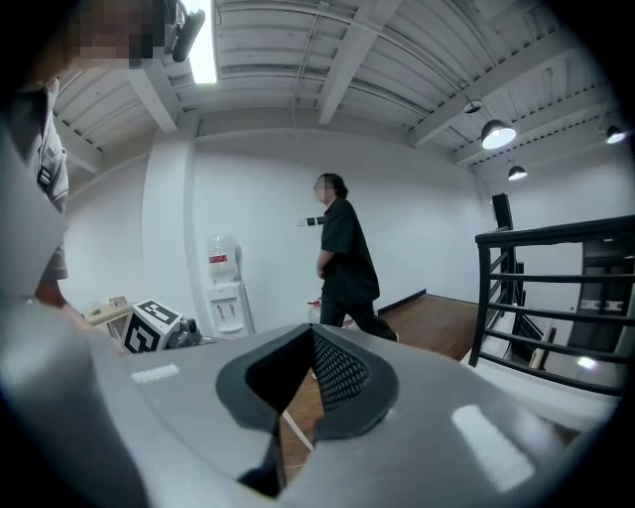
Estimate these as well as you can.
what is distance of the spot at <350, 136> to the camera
71.5 in
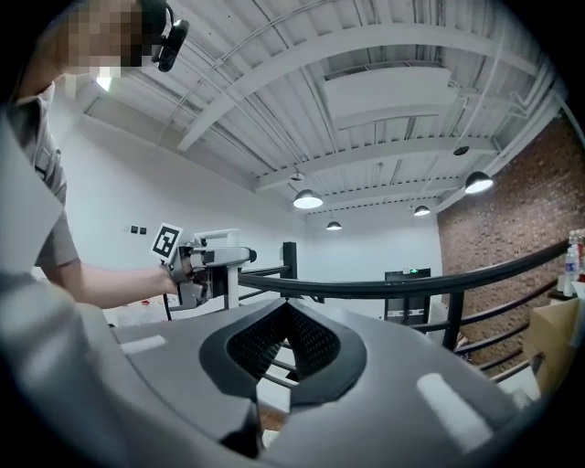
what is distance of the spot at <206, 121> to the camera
49.8 in
